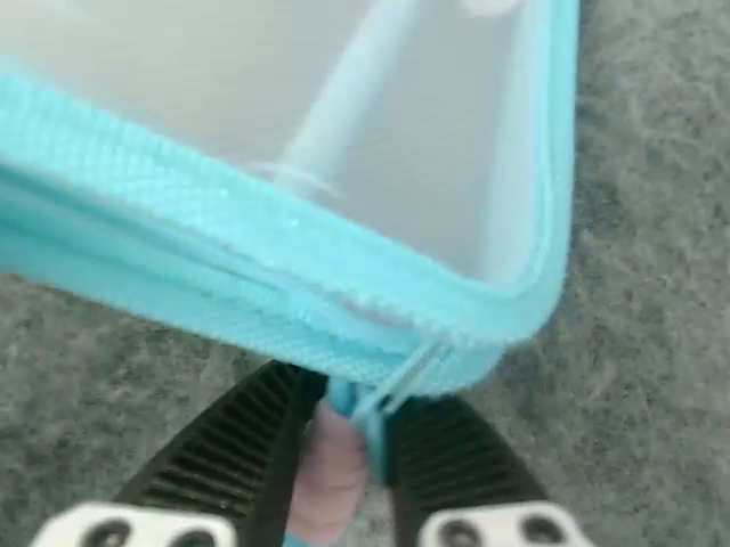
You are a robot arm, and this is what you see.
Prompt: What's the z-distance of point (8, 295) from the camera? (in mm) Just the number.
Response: 164

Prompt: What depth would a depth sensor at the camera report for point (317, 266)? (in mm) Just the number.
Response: 80

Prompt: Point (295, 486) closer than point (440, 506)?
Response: nope

